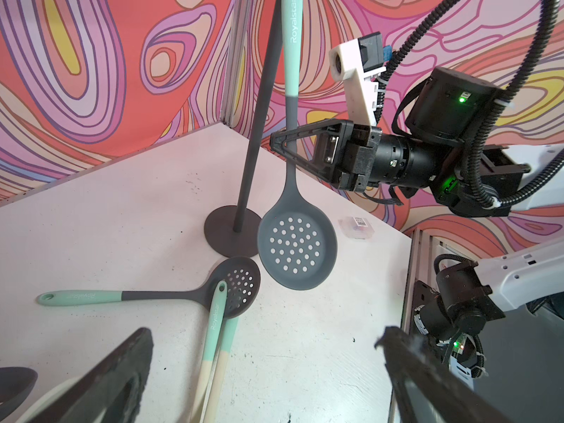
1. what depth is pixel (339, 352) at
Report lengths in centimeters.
41.0 centimeters
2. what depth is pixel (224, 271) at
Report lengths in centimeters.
41.9 centimeters
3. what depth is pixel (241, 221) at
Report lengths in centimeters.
49.3 centimeters
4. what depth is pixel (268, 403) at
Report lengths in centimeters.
32.9 centimeters
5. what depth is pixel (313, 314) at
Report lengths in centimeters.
44.1 centimeters
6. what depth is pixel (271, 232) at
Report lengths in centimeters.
28.6 centimeters
